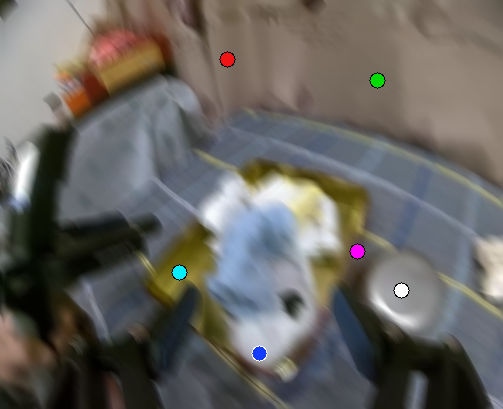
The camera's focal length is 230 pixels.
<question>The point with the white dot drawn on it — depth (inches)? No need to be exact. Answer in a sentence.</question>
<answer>Its depth is about 6 inches.</answer>
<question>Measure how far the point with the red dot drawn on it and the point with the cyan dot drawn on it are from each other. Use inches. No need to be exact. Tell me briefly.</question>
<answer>About 20 inches apart.</answer>
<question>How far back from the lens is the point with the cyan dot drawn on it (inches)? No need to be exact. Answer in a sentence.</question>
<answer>Its depth is about 10 inches.</answer>
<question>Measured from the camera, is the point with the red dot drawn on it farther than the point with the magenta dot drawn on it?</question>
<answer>Yep.</answer>
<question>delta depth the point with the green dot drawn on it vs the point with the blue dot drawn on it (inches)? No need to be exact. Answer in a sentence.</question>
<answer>I'd say 7 inches.</answer>
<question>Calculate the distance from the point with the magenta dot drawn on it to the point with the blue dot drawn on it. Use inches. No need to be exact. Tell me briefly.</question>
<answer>Best guess: 7 inches.</answer>
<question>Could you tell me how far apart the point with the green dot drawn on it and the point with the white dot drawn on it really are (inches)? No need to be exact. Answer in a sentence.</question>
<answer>The distance is about 14 inches.</answer>
